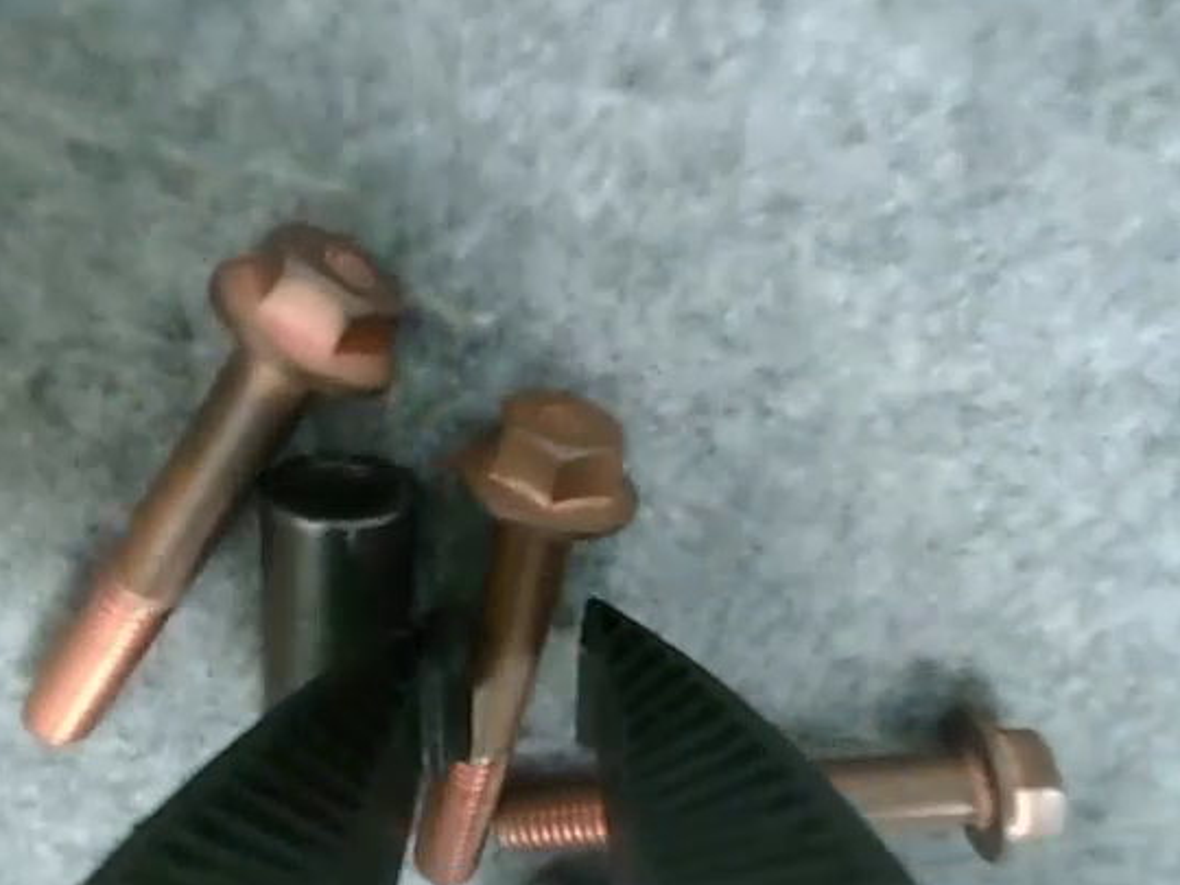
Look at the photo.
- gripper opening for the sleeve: 1.7 cm
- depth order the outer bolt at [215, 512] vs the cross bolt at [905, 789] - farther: the cross bolt
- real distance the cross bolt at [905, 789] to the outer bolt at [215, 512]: 9.6 cm
